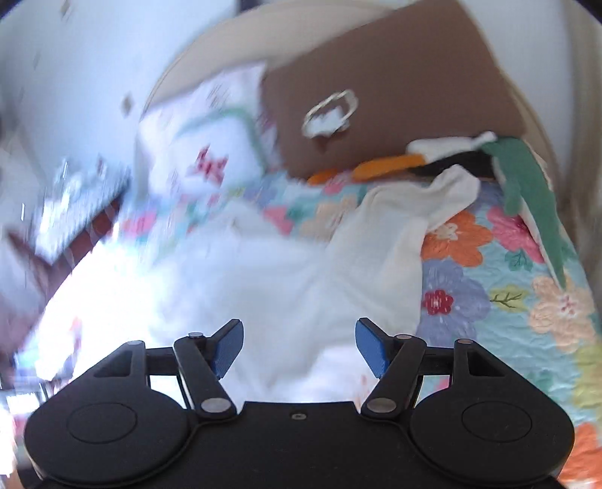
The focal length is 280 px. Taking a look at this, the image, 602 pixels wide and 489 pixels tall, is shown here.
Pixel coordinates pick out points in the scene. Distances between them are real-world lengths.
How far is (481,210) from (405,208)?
17.1cm

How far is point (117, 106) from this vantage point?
1.094 m

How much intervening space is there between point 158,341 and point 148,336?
0.033 metres

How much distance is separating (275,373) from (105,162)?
1669 millimetres

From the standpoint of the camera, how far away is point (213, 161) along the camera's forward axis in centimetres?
82.3

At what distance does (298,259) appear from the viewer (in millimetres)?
479

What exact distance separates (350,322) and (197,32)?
1.015 meters

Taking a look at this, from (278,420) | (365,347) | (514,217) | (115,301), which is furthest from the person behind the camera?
(115,301)

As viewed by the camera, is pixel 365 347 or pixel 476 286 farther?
pixel 476 286

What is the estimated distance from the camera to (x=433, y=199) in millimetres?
478

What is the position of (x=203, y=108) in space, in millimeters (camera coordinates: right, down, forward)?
(-320, -509, 813)

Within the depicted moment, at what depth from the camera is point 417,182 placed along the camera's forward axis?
545mm

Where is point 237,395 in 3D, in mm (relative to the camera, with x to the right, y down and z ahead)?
(-79, 179, 332)

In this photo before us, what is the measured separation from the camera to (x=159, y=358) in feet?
0.269

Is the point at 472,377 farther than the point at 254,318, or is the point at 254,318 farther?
the point at 254,318

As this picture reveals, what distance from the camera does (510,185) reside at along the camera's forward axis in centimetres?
40.6

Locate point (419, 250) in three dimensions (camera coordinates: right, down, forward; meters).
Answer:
(0.196, -0.013, 0.423)

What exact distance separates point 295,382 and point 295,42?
85.0 centimetres

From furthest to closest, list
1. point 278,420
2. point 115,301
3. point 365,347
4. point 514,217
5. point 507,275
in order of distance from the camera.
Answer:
point 115,301 > point 514,217 > point 507,275 > point 365,347 > point 278,420

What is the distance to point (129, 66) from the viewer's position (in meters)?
0.915

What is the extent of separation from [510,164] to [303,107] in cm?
51.4

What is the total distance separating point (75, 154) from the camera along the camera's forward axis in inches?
49.43

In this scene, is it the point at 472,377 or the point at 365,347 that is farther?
the point at 365,347
